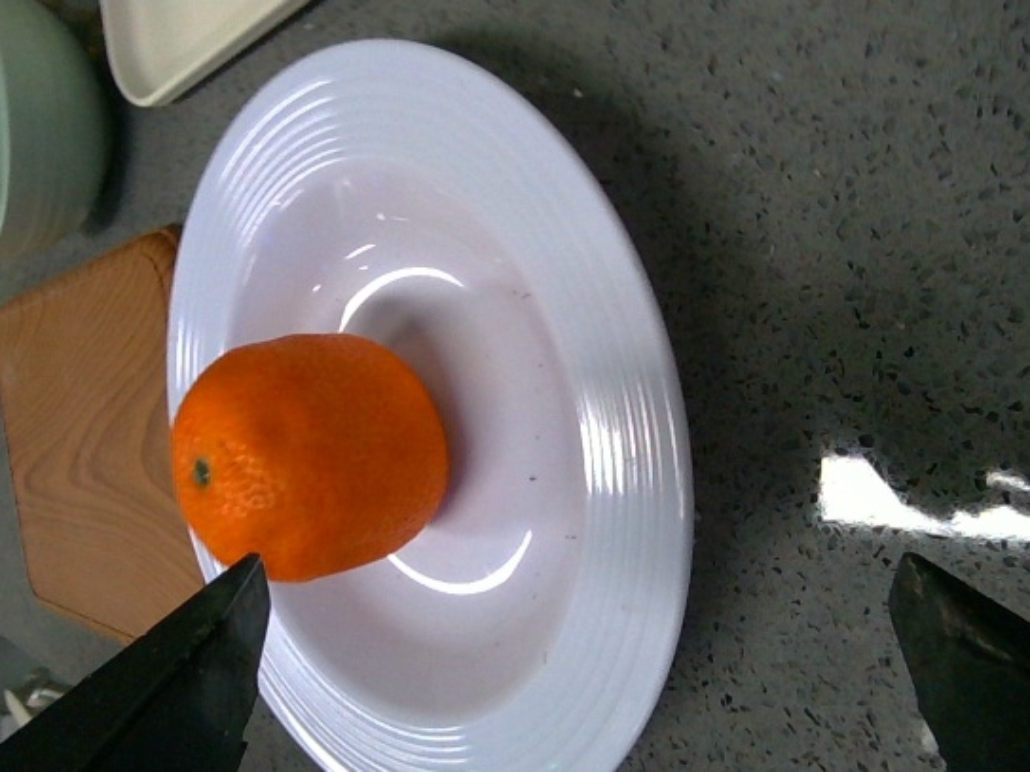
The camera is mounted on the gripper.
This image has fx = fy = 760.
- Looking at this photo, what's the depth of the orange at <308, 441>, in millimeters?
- 188 millimeters
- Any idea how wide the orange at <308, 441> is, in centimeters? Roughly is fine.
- 8 centimeters
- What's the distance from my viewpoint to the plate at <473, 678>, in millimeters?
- 214 millimeters
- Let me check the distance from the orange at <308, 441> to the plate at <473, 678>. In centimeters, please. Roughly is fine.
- 8 centimeters
